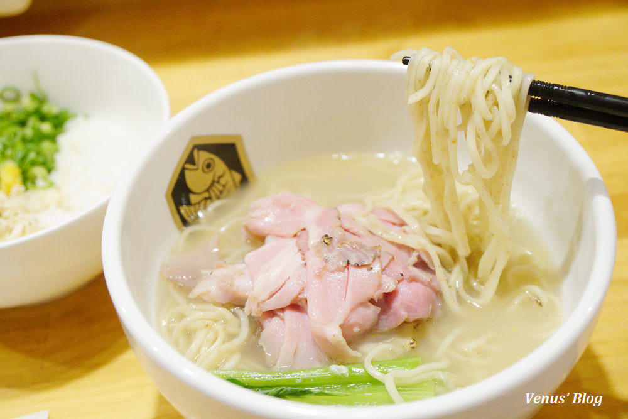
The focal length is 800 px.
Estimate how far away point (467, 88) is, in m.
0.30
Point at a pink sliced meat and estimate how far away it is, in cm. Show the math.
Position in the image: (316, 279)
Endpoints: (161, 270), (438, 287)
Apparent span = sqrt((438 - 161)^2 + (287 - 270)^2) = 278 px
True span: about 10.8 cm
Distance = focal length * true span / apparent span = 800 * 10.8 / 278 = 31.1 cm
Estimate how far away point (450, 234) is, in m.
0.33
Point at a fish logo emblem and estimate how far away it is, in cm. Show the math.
Position in the image: (206, 175)
Endpoints: (172, 214), (240, 137)
Apparent span = sqrt((240 - 172)^2 + (214 - 137)^2) = 103 px
True span: about 4.7 cm
Distance = focal length * true span / apparent span = 800 * 4.7 / 103 = 36.5 cm
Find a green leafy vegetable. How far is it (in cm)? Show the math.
Position in the image: (333, 383)
Endpoints: (212, 372), (434, 385)
Apparent span = sqrt((434 - 212)^2 + (385 - 372)^2) = 222 px
True span: about 8.1 cm
Distance = focal length * true span / apparent span = 800 * 8.1 / 222 = 29.2 cm
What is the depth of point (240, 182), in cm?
38.5
